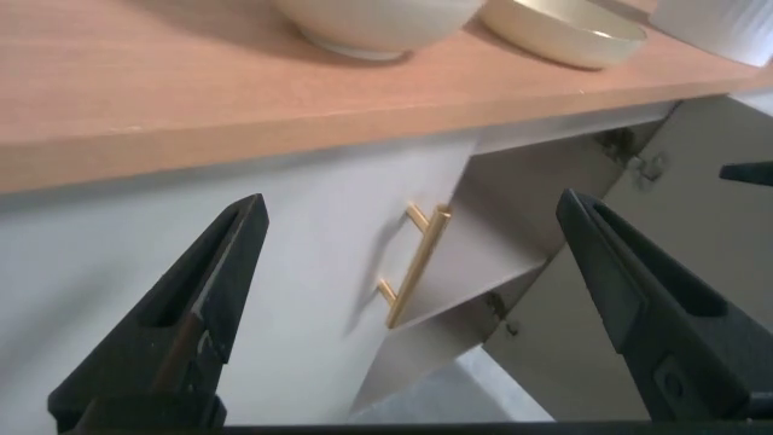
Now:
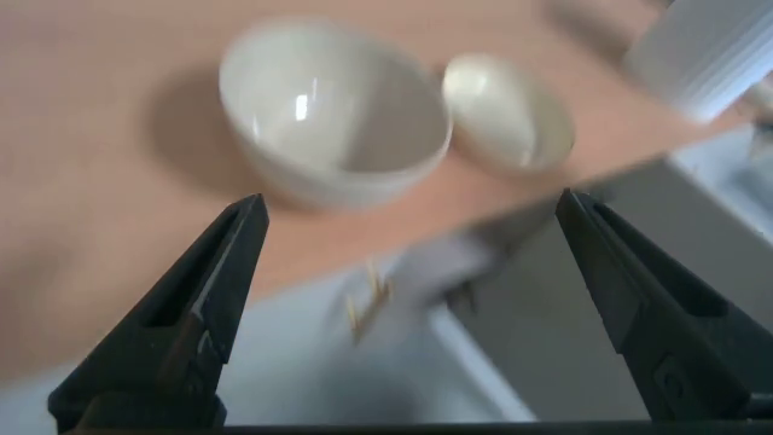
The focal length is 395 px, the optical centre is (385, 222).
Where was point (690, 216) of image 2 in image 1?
[772, 159]
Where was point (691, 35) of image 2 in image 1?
out of view
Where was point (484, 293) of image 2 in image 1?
[530, 311]
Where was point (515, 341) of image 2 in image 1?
[575, 366]
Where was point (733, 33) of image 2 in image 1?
out of view
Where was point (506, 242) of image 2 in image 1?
[549, 244]
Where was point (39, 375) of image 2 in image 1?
out of view
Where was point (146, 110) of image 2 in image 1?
out of view
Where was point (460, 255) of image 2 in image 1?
[500, 260]
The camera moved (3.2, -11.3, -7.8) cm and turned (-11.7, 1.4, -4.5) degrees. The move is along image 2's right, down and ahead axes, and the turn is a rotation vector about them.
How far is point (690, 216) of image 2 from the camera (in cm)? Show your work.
Match in image 1: (772, 159)
Lens distortion: small
With the camera's turn undone = (772, 159) rotated by (11.7, -1.4, 4.5) degrees = (778, 107)
Parallax in y = 107 - 216 = -109 px
Pixels from centre = 107 - 222 = -115 px
Depth = (focal length * move down - pixels from centre * move ahead) / parallax = (395 * (-11.3) - (-115) * (-7.8)) / (-109) = (-4463.5 - 897) / (-109) = -5360.5 / (-109) = 49.2 cm
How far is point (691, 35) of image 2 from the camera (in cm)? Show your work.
Match in image 1: out of view, so can't triangulate
Depth ≈ 47.0 cm
